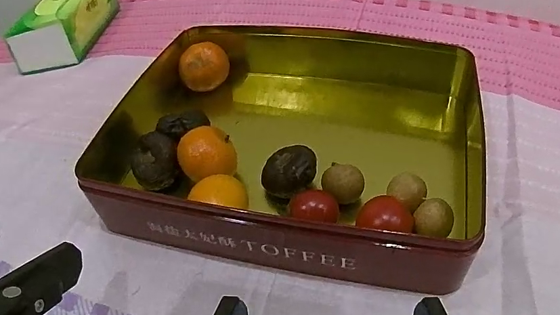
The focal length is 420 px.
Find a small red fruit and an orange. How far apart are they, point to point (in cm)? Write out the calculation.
Small red fruit: at (318, 206), depth ≈ 23.2 cm
Orange: at (205, 151), depth ≈ 24.6 cm
Difference across the image ≈ 7.7 cm
Depth difference = 24.6 − 23.2 = 1.4 cm
Distance = √(difference across the image² + depth difference²) = √(7.7² + 1.4²) = 7.8 cm
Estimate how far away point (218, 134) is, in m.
0.257
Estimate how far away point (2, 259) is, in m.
0.238
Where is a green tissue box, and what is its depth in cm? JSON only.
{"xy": [62, 26], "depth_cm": 35.6}
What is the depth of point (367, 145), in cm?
29.4
